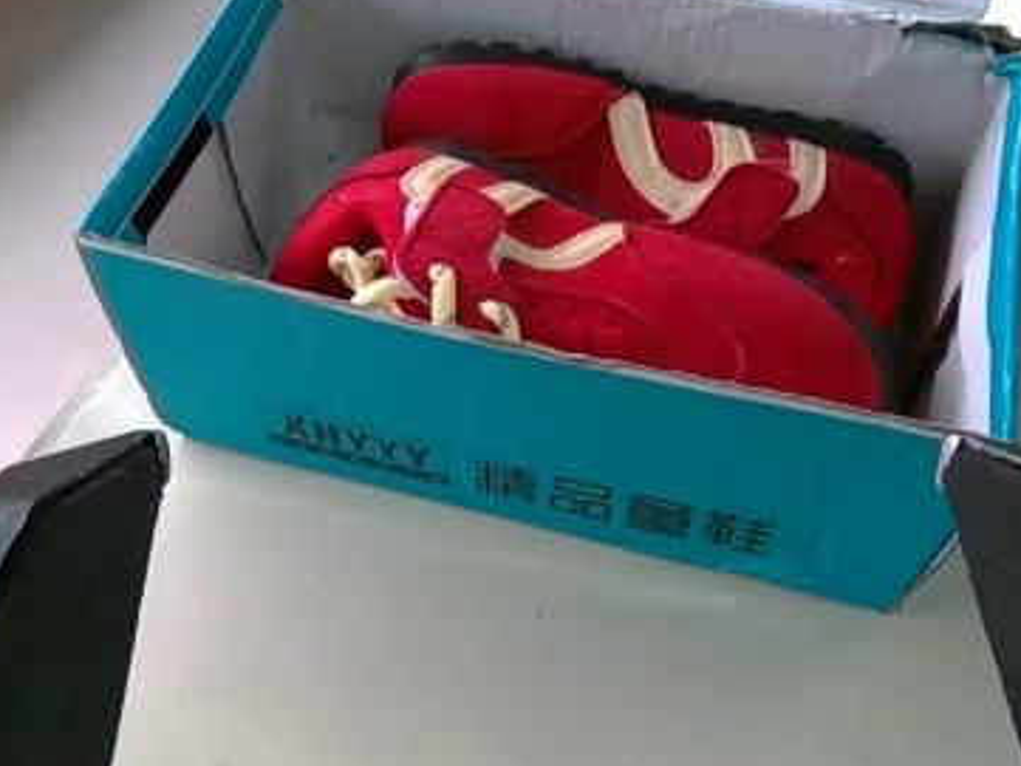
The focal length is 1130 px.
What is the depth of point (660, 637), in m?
0.301
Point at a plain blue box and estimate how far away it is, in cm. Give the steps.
Position in the image: (793, 493)
Edge pixels: (165, 100), (1017, 306)
Span in the image = √((1017 - 165)² + (306 - 100)²) = 877 px
Physical span ≈ 21.8 cm
Distance = focal length × physical span / span in the image = 1130 × 21.8 / 877 = 28.1 cm
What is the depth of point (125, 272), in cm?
27.3
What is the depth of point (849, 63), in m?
0.313
